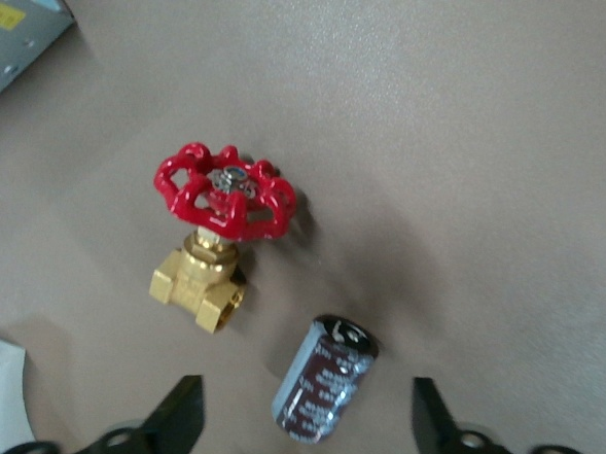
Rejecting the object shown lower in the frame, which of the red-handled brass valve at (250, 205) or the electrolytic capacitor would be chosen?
the red-handled brass valve

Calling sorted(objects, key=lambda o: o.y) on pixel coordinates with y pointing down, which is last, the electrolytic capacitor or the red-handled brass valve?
the electrolytic capacitor

